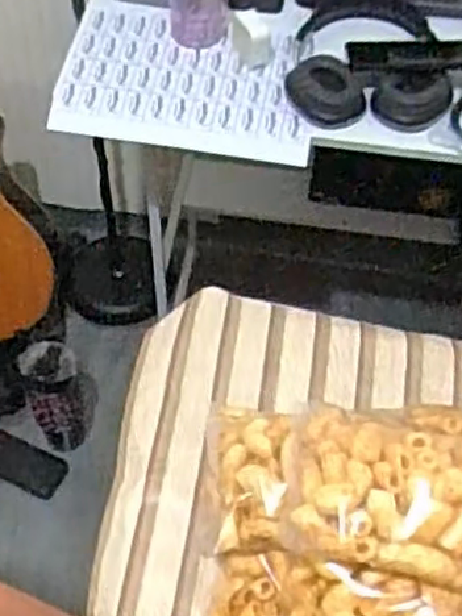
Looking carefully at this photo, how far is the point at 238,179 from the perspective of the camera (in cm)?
160.5

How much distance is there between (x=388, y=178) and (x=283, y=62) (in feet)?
1.536

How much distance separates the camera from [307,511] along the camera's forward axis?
0.524 metres

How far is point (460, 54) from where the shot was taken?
1.088m

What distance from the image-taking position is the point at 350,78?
1.063 meters

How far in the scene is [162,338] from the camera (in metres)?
0.826

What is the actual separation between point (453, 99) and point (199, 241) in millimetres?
766

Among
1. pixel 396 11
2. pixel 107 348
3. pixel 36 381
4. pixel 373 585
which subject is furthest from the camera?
pixel 107 348

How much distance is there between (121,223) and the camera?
6.179 feet

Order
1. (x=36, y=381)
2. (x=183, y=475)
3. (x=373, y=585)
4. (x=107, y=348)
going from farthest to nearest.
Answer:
(x=107, y=348) → (x=36, y=381) → (x=183, y=475) → (x=373, y=585)

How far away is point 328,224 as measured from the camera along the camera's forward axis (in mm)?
1618

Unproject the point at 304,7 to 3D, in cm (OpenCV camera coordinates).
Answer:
(9.0, -37.3, 115.1)

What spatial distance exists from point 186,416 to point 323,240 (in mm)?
952

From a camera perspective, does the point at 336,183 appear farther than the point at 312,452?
Yes

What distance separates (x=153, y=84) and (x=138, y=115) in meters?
0.056

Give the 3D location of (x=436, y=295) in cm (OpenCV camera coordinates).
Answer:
(39.8, -2.3, 179.3)

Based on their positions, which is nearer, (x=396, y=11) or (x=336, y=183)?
(x=396, y=11)

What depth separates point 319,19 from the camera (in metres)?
1.132

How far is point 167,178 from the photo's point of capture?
176.3 cm

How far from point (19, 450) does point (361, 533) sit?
1.188 metres

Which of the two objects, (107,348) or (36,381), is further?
(107,348)

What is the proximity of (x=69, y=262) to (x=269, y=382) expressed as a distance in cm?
114.6

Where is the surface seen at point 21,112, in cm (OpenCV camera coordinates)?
(-40.8, -37.9, 176.2)
